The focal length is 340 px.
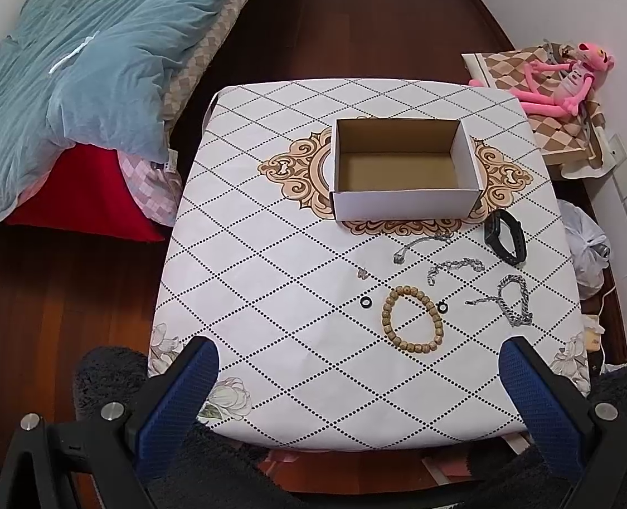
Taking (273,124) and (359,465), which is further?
(359,465)

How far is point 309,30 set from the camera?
54.47 inches

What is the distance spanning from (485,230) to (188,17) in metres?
0.75

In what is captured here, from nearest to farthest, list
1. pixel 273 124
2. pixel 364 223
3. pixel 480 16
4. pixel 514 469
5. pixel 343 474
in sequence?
pixel 514 469 < pixel 364 223 < pixel 273 124 < pixel 343 474 < pixel 480 16

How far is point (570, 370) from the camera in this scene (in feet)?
1.04

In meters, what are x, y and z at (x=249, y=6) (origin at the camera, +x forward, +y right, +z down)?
(1.581, -0.419, -1.419)

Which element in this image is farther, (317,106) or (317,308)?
(317,106)

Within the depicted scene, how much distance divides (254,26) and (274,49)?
30.6 centimetres

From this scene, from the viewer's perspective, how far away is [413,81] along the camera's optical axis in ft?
1.77

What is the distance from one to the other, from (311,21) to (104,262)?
4.669ft

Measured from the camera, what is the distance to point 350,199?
0.39 meters

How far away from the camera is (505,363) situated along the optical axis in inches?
3.90

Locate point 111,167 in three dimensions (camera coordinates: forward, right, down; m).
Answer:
(0.576, -0.404, -0.162)

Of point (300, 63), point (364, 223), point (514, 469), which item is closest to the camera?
point (514, 469)

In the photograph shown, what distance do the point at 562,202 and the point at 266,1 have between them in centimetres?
185.8

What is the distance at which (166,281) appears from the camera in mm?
435

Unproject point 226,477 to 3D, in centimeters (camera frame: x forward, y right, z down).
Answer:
(29.6, -9.8, 23.2)

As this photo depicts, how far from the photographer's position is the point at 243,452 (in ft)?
1.15

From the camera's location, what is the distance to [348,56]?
125.9 centimetres

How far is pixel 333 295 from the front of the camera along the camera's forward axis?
1.324 ft

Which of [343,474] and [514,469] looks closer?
[514,469]

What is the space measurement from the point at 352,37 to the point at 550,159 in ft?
3.51

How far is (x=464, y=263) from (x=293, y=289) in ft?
0.70
